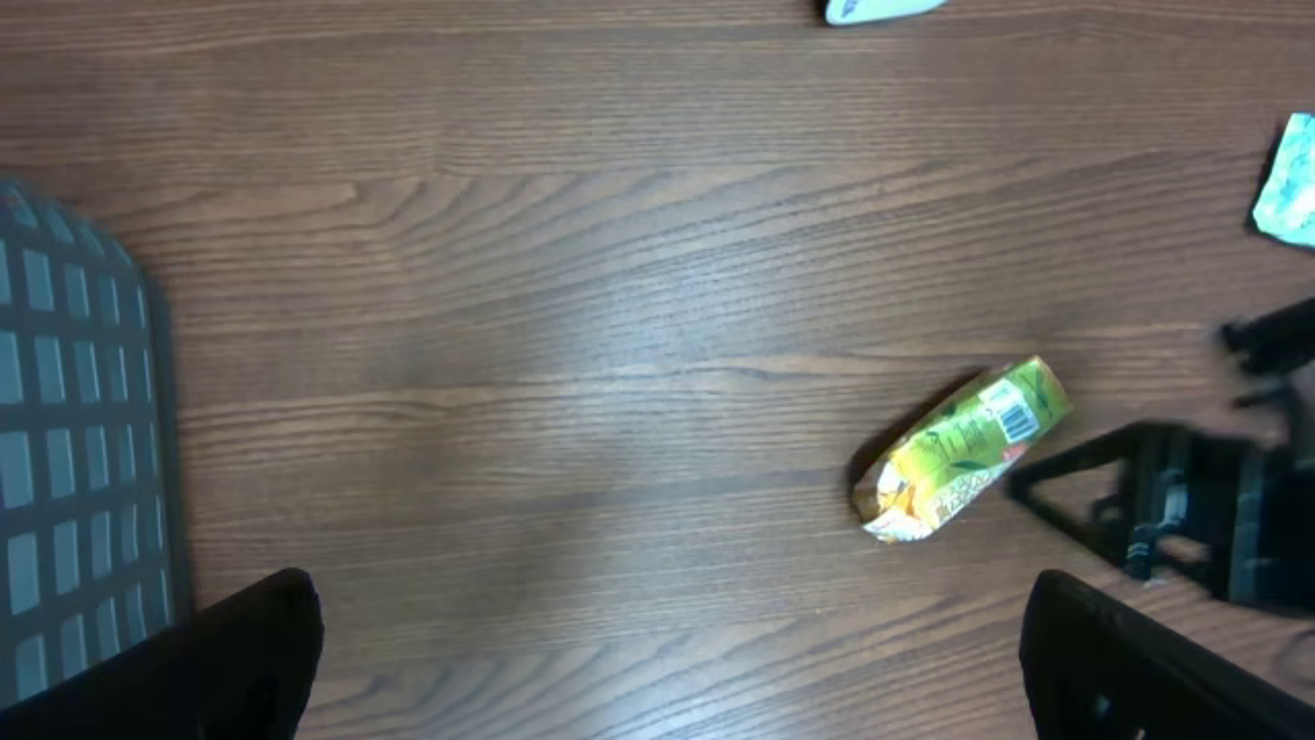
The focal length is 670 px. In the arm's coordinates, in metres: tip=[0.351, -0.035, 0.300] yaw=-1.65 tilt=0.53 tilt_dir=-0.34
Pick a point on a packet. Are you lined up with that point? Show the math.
Packet: pixel (966, 442)
Where the gripper would land: (582, 456)
Offset right in the picture ≈ 0.223 m
Offset up in the picture ≈ 0.011 m
Picture right, in the arm's axes = (cos(yaw), sin(yaw)) = (cos(-1.65), sin(-1.65)) = (-0.079, -0.997)
Picture up, in the arm's axes = (-sin(yaw), cos(yaw)) = (0.997, -0.079)
Move = offset right × picture right + offset up × picture up = 0.223 × (-0.079, -0.997) + 0.011 × (0.997, -0.079) = (-0.007, -0.223) m
Goal = tip + move = (0.351, -0.035) + (-0.007, -0.223) = (0.344, -0.258) m
Length of the move = √((-0.007)² + (-0.223)²) = 0.223 m
Lined up (within 0.02 m)? 0.223 ≥ 0.02, so no
